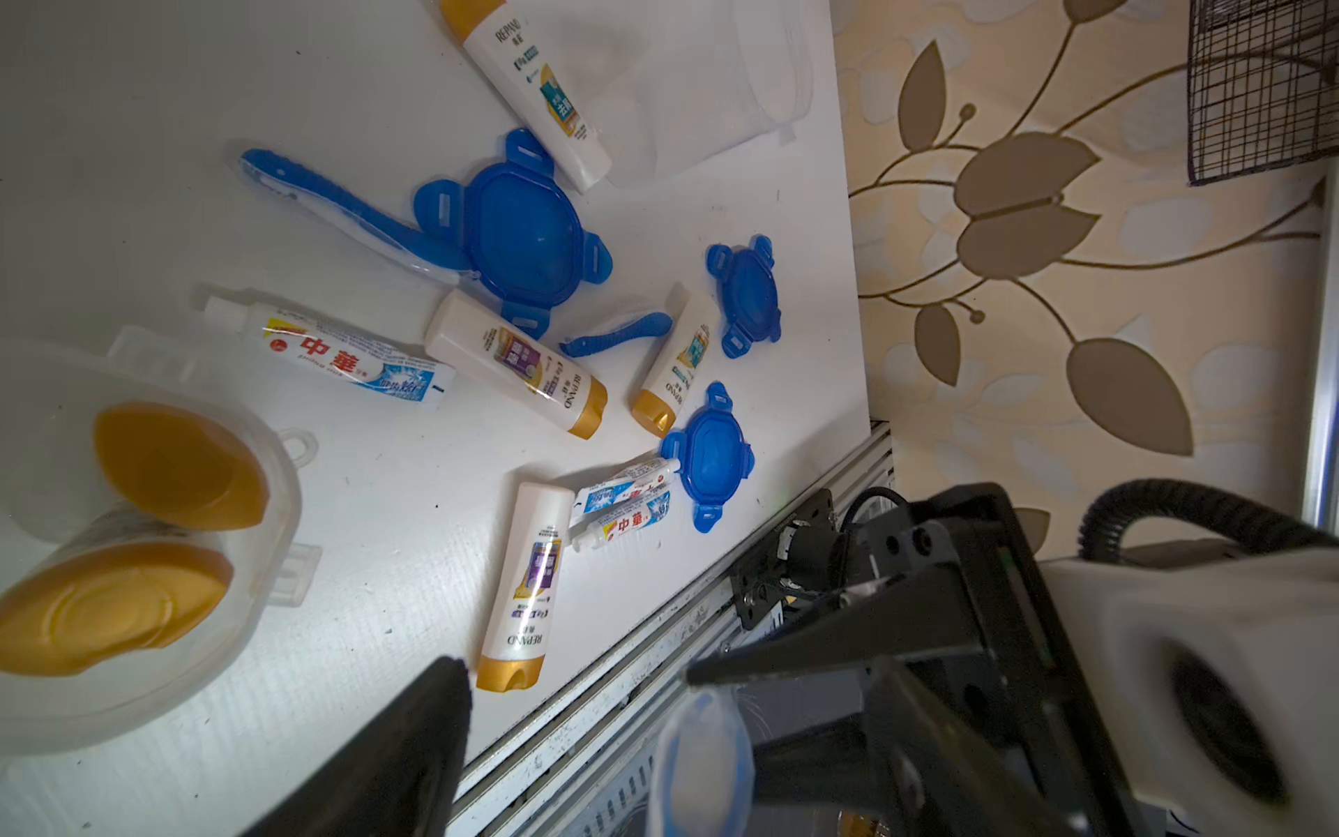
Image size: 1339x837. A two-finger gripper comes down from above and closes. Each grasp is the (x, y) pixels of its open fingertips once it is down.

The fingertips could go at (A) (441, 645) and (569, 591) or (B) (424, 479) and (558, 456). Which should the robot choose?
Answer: A

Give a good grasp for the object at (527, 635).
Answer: [[478, 528], [566, 572]]

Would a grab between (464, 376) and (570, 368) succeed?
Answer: No

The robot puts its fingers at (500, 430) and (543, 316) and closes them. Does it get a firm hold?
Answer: Yes

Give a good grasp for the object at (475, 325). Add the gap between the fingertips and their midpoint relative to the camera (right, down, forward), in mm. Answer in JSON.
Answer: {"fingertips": [[504, 416], [542, 331]], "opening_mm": 59, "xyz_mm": [-93, -28, 302]}

